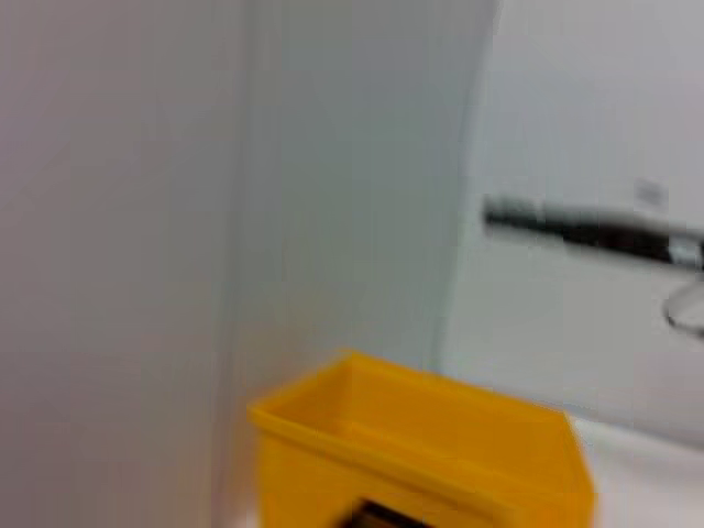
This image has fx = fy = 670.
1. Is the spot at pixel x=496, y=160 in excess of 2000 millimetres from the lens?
nope
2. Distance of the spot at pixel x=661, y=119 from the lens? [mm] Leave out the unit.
719
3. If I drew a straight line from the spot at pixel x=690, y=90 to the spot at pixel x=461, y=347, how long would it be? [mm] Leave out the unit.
399
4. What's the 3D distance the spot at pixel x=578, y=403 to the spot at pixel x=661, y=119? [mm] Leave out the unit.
345
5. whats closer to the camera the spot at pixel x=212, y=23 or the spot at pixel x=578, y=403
spot at pixel x=212, y=23
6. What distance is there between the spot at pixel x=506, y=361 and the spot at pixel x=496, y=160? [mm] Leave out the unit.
256
